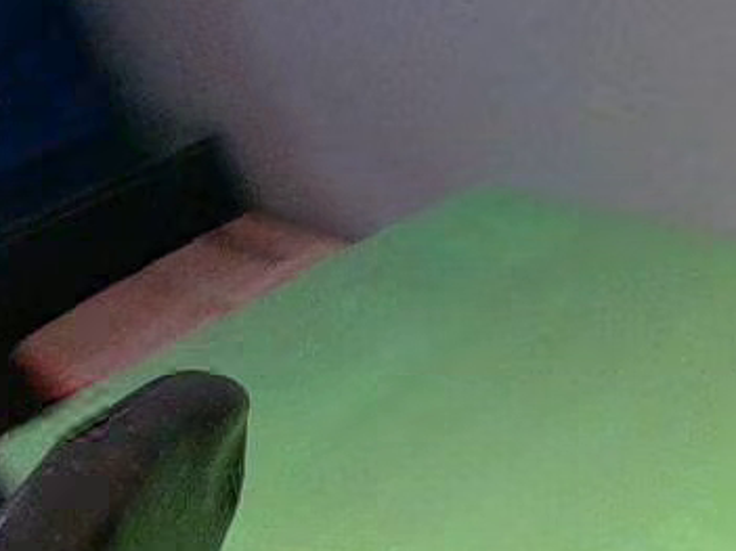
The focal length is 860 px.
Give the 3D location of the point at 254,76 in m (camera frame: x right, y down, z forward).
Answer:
(-0.116, -0.206, 0.918)

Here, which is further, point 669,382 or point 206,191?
point 206,191

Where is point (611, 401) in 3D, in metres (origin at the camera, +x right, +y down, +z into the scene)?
(0.132, 0.069, 0.445)

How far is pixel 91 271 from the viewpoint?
0.946m

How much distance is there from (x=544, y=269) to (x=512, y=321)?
0.067m

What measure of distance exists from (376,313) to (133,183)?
0.470 meters

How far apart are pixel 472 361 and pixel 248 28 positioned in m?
0.515

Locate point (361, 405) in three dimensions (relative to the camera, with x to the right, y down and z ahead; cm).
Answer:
(-0.3, 7.8, 49.5)

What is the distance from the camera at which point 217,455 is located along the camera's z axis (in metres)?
0.091

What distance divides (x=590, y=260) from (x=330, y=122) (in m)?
0.368

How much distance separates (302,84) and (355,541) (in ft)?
1.853

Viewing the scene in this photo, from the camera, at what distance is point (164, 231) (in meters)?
0.987

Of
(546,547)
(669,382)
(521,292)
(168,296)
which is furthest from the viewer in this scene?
(168,296)

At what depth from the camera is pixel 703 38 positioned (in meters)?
0.519

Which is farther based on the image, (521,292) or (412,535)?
(521,292)

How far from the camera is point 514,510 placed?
15.45 inches

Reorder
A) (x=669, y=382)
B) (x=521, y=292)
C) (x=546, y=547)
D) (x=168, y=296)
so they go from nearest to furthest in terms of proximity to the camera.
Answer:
(x=546, y=547) → (x=669, y=382) → (x=521, y=292) → (x=168, y=296)

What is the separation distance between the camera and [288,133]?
919 millimetres

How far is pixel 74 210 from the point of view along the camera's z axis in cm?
92.9

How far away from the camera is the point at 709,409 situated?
41.9 centimetres

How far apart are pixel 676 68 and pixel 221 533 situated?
52.3 cm

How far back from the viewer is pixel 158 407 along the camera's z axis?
0.085 meters
